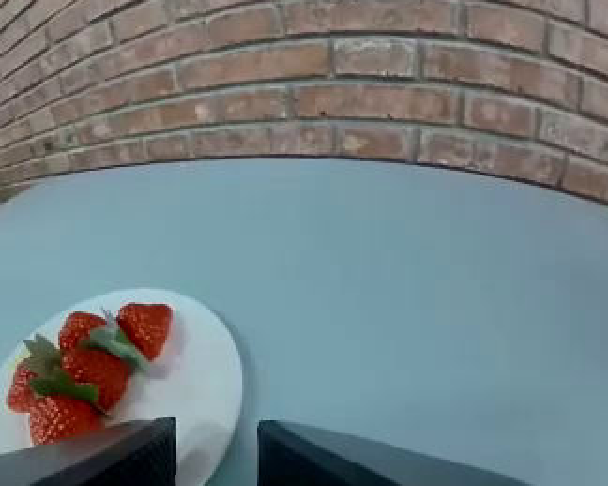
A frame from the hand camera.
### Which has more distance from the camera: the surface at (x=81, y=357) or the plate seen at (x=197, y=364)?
the plate seen at (x=197, y=364)

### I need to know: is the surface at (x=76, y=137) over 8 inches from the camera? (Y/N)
Y

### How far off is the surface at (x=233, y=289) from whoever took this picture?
7.7 inches

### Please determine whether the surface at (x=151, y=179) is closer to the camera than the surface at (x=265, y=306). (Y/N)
N

